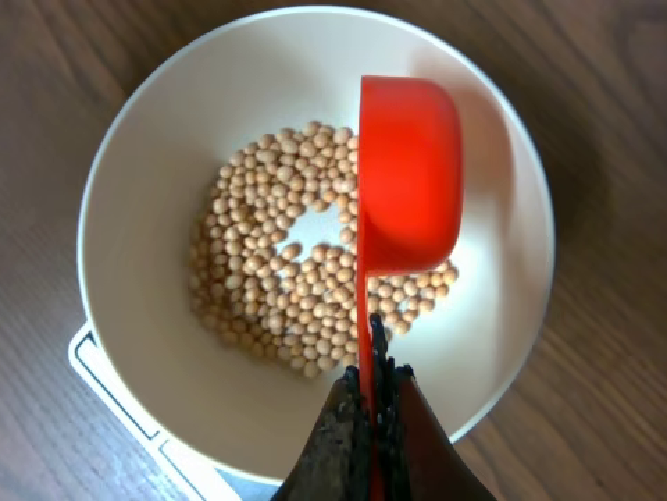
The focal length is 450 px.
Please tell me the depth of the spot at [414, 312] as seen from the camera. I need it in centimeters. About 20.9 cm.
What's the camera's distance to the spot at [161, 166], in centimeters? About 18.7 cm.
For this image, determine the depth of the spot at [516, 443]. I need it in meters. About 0.237 m.
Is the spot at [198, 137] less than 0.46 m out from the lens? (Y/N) Y.
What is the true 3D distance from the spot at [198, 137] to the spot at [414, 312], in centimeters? About 12.3 cm.
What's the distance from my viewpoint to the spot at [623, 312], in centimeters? About 23.2 cm.
